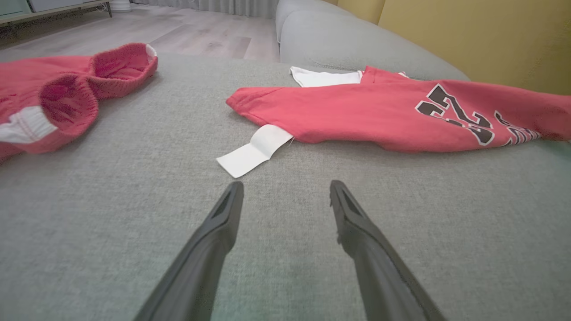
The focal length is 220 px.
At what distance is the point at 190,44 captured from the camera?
168.1cm

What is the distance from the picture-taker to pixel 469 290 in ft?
0.42

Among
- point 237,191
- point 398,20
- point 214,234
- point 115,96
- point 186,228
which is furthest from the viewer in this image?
point 398,20

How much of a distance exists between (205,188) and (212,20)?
3.08 meters

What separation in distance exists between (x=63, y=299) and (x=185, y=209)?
7.2 cm

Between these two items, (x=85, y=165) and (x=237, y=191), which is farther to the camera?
(x=85, y=165)

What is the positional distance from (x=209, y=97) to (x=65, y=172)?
14.2 cm

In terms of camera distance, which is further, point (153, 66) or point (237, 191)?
point (153, 66)

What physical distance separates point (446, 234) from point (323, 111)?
0.14 m

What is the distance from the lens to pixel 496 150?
0.23 meters

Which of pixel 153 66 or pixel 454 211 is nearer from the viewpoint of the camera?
pixel 454 211

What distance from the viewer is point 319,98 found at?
0.760ft

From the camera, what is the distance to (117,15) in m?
2.18

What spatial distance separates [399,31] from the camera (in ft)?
3.77

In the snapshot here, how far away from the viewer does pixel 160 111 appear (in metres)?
0.21

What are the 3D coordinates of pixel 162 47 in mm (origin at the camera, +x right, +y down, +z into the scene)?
(-883, -878, 1528)

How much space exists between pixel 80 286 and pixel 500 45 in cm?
99.7

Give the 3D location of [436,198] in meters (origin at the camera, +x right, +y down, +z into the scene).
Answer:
(0.120, 0.022, 0.172)

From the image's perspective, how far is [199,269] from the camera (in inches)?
2.50

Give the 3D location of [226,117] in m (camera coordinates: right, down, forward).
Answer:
(-0.058, -0.051, 0.212)

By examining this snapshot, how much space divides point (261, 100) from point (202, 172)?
96mm

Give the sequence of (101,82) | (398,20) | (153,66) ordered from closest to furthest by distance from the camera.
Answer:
1. (101,82)
2. (153,66)
3. (398,20)

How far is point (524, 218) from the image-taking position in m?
0.17
